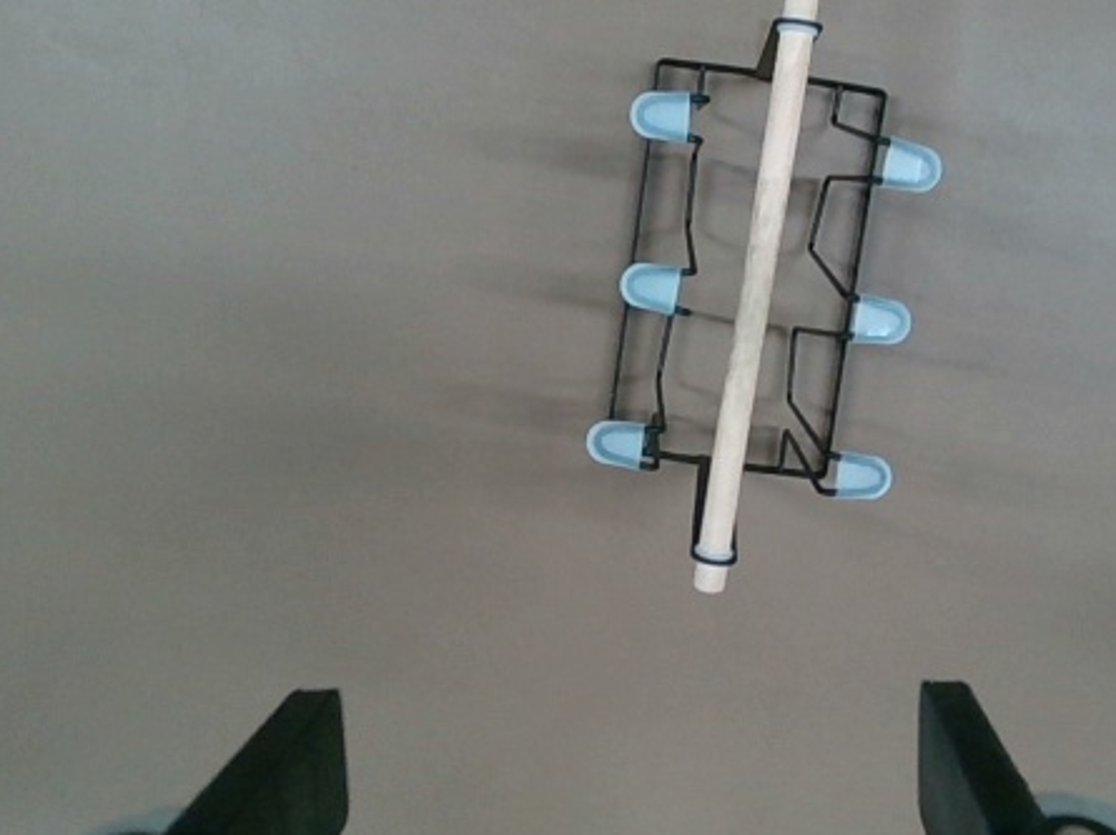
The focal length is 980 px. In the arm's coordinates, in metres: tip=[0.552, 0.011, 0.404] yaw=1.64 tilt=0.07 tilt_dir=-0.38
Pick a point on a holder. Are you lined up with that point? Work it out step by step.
Holder: at (753, 292)
Where the gripper would land: (701, 334)
Gap right in the picture ≈ 0.027 m
Gap up in the picture ≈ 0.042 m
Picture right, in the arm's axes = (cos(yaw), sin(yaw)) = (cos(1.64), sin(1.64)) = (-0.069, 0.998)
Picture up, in the arm's axes = (-sin(yaw), cos(yaw)) = (-0.998, -0.069)
Move = gap right × picture right + gap up × picture up = 0.027 × (-0.069, 0.998) + 0.042 × (-0.998, -0.069) = (-0.044, 0.024) m
Target = tip + move = (0.552, 0.011) + (-0.044, 0.024) = (0.508, 0.035) m
Distance to move = √((-0.044)² + 0.024²) = 0.050 m
Lined up (within 0.02 m)? 0.050 ≥ 0.02, so no
